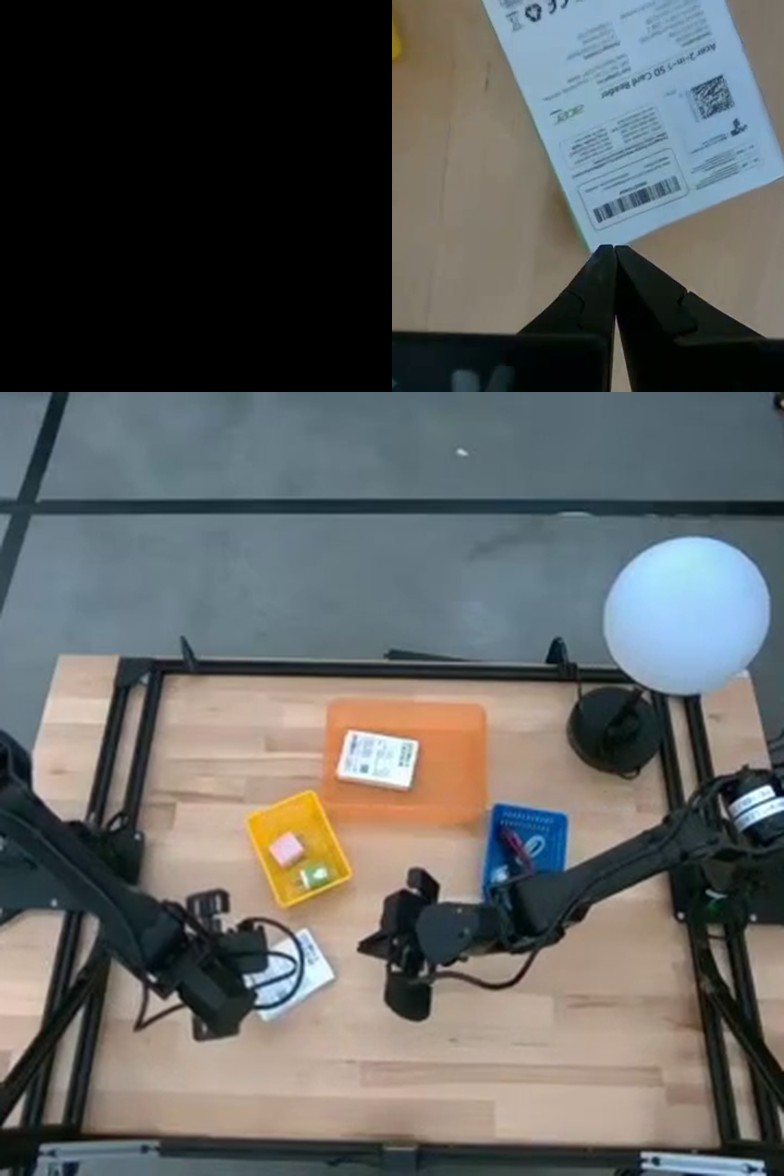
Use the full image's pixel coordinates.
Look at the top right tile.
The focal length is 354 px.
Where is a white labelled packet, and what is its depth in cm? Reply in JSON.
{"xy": [638, 121], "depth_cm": 14.1}
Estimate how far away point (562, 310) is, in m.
0.065
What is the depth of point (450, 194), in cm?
16.6
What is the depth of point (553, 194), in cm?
16.3
